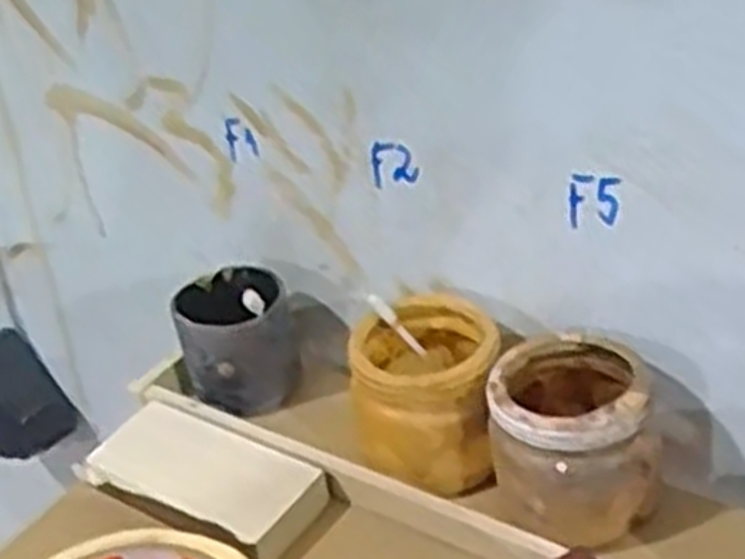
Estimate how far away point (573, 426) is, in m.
0.369
